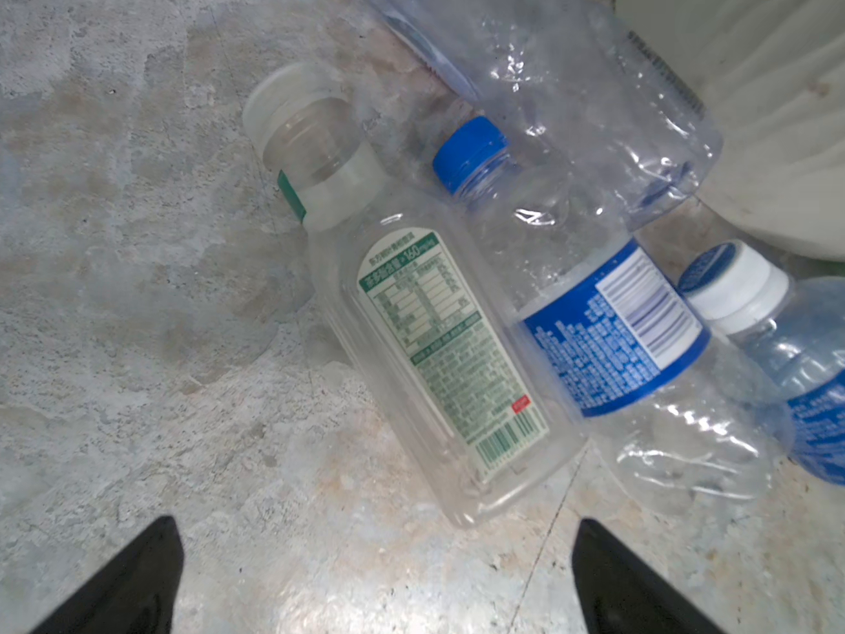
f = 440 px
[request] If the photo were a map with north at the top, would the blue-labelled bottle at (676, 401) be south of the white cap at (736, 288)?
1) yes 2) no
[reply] 1
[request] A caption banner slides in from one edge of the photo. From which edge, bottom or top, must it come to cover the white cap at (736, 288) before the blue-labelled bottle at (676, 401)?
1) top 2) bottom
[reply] 1
